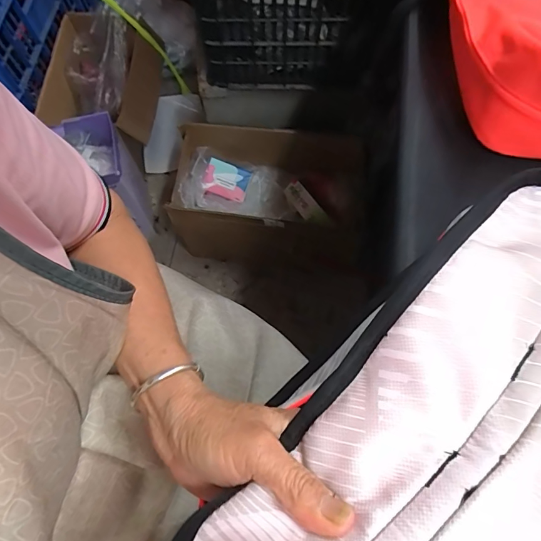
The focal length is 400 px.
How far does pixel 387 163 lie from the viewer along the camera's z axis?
0.934 m

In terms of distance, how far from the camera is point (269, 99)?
2.856ft

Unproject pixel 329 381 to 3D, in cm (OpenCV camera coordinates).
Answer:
(3.5, 6.6, 23.6)

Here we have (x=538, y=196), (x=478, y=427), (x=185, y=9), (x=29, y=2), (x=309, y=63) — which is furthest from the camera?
(x=185, y=9)

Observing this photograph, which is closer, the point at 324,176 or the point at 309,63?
the point at 309,63

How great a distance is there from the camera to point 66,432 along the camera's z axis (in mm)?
243

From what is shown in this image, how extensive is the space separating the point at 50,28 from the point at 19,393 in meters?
1.301

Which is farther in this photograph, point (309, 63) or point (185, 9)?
point (185, 9)

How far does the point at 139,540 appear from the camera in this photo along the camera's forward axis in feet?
1.136

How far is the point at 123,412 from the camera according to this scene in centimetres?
31.7

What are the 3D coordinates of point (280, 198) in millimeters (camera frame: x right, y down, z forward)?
(26, -196, 1075)

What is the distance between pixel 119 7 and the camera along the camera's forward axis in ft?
3.509

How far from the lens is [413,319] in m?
0.229

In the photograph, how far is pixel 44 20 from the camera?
1122 millimetres

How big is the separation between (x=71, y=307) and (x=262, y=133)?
815 mm

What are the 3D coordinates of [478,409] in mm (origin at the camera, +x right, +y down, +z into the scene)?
(110, 73, 210)

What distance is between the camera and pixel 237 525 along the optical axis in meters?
0.208

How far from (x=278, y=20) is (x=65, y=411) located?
0.715m

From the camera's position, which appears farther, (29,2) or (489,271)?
(29,2)

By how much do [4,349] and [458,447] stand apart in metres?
0.239

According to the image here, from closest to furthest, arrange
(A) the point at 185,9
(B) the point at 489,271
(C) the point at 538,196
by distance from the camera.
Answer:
(B) the point at 489,271 < (C) the point at 538,196 < (A) the point at 185,9

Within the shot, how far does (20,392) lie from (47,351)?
0.076 feet

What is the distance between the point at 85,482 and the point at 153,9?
1.425 meters
